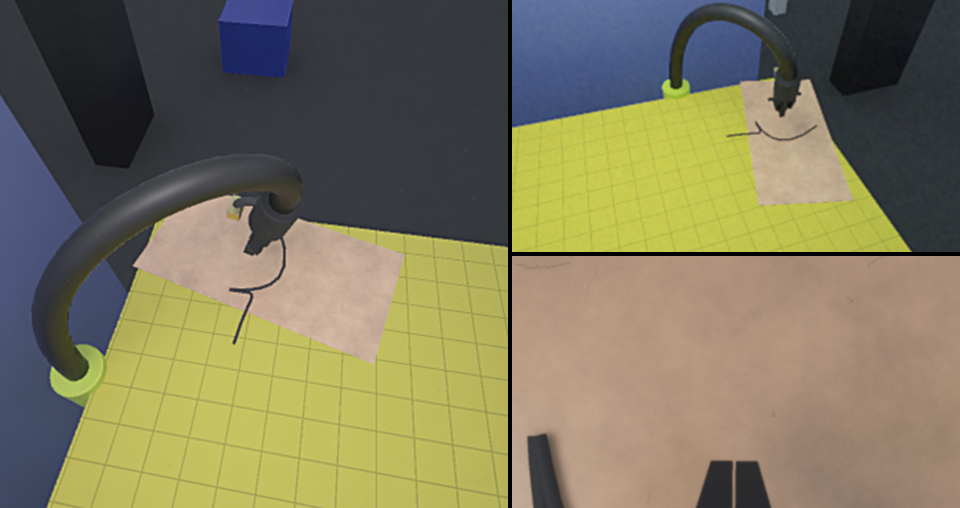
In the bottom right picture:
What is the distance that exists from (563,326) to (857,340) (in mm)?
127

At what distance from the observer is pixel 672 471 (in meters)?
0.174

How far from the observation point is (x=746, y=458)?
178 mm

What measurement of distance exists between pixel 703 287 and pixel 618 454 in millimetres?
79

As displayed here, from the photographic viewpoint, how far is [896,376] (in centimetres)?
19.2

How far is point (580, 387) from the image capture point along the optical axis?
0.174 meters

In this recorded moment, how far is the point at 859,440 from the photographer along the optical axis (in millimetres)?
186

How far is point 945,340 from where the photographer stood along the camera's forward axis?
19.8 centimetres

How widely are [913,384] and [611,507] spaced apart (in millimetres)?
140

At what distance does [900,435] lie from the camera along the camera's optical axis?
0.188 metres

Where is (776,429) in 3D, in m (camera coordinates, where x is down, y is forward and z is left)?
(0.020, 0.182, -0.017)

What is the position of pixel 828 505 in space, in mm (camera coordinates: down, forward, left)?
(52, 180, -39)

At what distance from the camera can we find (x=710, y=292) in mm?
187

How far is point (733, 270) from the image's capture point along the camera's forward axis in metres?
0.190

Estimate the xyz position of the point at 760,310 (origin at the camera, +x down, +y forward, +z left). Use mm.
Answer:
(-31, 189, -11)
